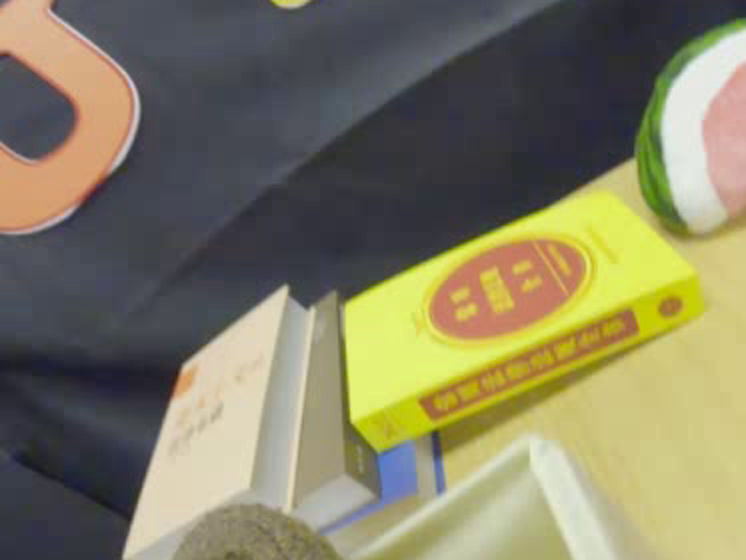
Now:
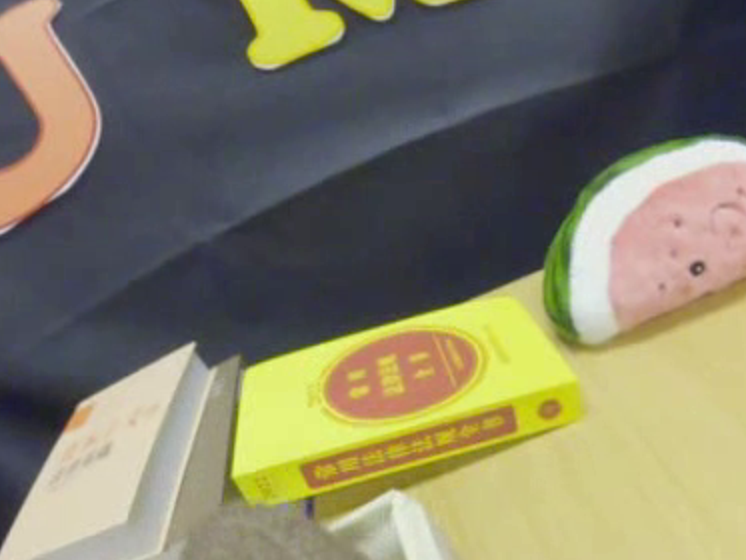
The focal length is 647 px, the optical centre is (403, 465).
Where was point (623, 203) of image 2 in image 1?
[705, 85]
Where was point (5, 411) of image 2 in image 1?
[112, 386]
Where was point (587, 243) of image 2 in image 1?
[676, 129]
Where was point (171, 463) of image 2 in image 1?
[285, 414]
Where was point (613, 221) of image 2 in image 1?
[699, 104]
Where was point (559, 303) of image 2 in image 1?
[659, 193]
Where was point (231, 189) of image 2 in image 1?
[291, 128]
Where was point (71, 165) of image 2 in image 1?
[118, 136]
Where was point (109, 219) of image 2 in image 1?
[172, 180]
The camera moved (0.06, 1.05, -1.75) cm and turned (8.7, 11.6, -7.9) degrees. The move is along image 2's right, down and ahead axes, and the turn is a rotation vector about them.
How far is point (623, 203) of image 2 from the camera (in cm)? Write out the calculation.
Match in image 1: (705, 85)
Lens distortion: too large to triangulate
Estimated depth ≈ 47.4 cm
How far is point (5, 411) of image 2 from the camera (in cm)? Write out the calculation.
Match in image 1: (112, 386)
Lens distortion: too large to triangulate
Estimated depth ≈ 80.2 cm
